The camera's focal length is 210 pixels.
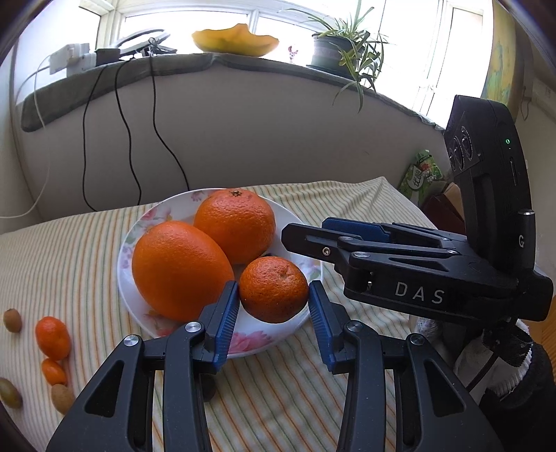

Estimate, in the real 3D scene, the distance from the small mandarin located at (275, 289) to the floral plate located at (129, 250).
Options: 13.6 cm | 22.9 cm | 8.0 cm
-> 13.6 cm
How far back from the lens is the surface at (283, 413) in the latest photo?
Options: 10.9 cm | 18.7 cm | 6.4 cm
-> 10.9 cm
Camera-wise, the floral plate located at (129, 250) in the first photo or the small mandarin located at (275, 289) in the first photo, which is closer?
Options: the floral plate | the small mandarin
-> the small mandarin
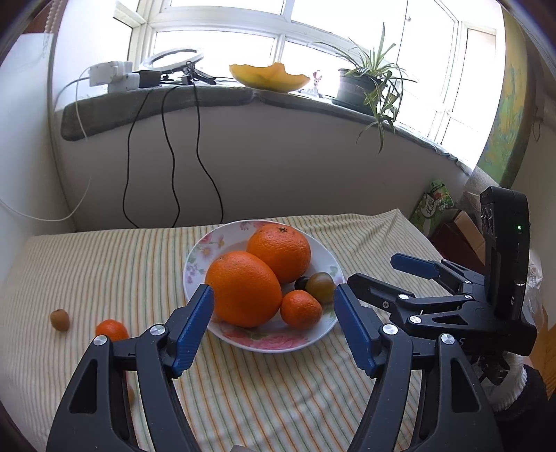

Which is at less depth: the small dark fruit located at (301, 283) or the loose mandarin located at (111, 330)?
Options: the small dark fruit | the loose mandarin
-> the loose mandarin
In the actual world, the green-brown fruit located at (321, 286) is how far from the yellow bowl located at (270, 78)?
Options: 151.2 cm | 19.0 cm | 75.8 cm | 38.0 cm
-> 38.0 cm
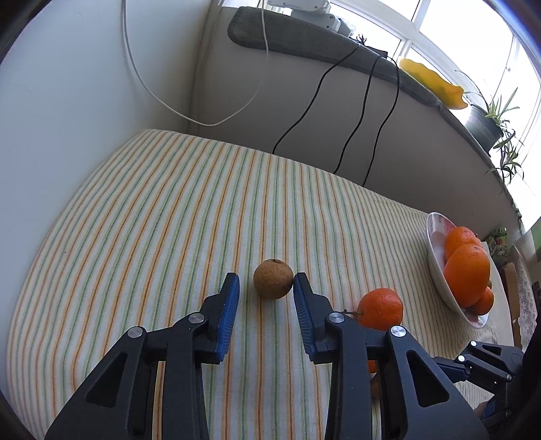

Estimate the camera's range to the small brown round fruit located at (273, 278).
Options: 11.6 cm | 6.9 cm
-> 11.6 cm
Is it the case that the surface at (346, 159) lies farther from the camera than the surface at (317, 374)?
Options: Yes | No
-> Yes
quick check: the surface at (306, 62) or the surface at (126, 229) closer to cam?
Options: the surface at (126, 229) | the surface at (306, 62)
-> the surface at (126, 229)
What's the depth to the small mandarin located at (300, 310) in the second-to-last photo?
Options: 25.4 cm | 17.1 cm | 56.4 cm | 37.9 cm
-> 17.1 cm
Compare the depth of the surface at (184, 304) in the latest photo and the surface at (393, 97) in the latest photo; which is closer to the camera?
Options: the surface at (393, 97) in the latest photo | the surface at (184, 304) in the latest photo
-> the surface at (184, 304) in the latest photo
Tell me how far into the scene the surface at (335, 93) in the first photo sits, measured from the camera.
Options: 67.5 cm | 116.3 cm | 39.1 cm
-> 39.1 cm
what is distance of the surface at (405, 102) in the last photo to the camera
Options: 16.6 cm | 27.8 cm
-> 27.8 cm
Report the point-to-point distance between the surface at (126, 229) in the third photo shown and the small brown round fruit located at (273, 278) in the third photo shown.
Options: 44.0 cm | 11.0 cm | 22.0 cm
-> 11.0 cm
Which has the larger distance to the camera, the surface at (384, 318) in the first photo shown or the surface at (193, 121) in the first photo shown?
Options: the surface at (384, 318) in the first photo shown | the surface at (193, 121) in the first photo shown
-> the surface at (193, 121) in the first photo shown
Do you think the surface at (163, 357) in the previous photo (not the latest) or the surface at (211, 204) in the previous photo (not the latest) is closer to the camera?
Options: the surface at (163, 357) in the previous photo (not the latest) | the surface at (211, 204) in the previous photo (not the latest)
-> the surface at (163, 357) in the previous photo (not the latest)
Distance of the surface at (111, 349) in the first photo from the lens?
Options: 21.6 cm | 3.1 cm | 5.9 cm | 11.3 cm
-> 11.3 cm
